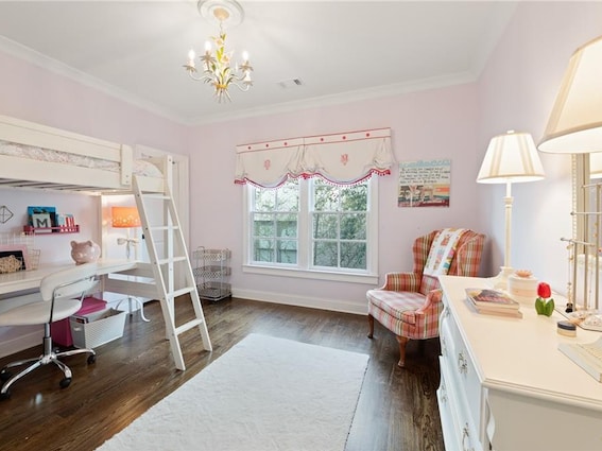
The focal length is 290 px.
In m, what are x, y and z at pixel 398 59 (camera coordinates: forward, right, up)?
(2.75, 0.94, 1.59)

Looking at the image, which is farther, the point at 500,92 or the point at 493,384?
the point at 500,92

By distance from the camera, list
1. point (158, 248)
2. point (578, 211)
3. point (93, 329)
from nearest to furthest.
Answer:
point (578, 211) → point (93, 329) → point (158, 248)

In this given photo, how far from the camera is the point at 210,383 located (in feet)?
6.72

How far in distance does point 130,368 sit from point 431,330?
2409 mm

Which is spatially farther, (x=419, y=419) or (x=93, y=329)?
(x=93, y=329)

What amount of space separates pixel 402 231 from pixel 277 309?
1.83 meters

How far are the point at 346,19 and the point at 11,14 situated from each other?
250 centimetres

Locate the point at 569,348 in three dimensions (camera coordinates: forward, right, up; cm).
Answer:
(80, 74, -34)

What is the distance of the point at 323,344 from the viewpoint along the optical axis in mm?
2690

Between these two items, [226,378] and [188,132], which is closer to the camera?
[226,378]

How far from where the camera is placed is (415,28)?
2.29 metres

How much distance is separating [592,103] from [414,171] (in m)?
2.69

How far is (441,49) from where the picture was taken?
258cm

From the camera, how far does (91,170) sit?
2066mm

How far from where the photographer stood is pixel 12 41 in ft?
7.85

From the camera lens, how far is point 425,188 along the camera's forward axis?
10.6 ft

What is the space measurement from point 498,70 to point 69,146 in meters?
3.30

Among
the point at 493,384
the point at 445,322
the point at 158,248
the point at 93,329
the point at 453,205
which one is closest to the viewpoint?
the point at 493,384

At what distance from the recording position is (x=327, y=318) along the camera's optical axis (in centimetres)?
334

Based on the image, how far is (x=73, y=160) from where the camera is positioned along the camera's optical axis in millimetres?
1971

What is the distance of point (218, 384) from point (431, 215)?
2.67 m

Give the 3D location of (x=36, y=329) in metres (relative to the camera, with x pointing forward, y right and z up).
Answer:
(2.70, -2.54, -1.00)
